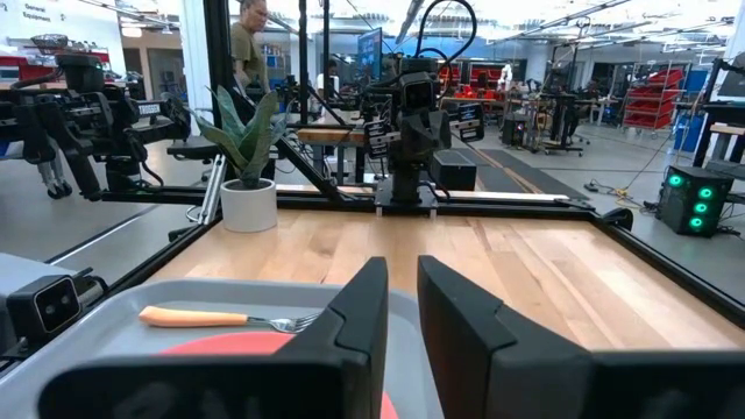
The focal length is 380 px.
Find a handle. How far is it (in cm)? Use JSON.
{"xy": [161, 318], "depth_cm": 39.3}
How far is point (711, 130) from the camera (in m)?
3.13
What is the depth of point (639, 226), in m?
3.06
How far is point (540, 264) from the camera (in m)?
0.56
